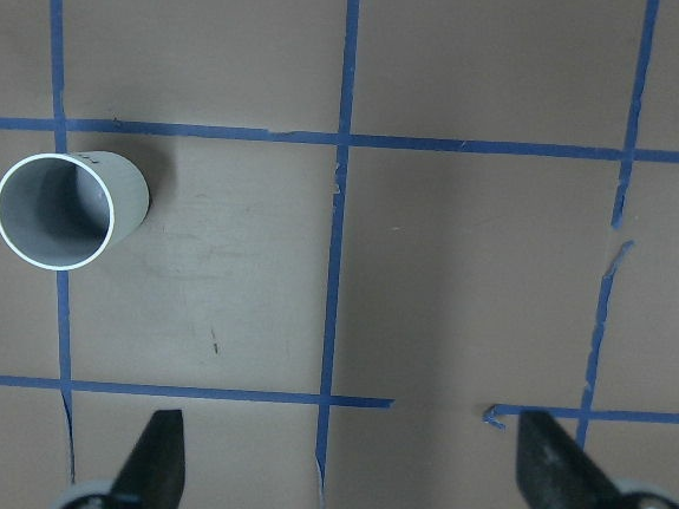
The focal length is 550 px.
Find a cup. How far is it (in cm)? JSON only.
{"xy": [58, 207], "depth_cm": 46.0}
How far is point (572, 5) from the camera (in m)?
0.441
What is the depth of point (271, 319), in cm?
49.5
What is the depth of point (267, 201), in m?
0.475
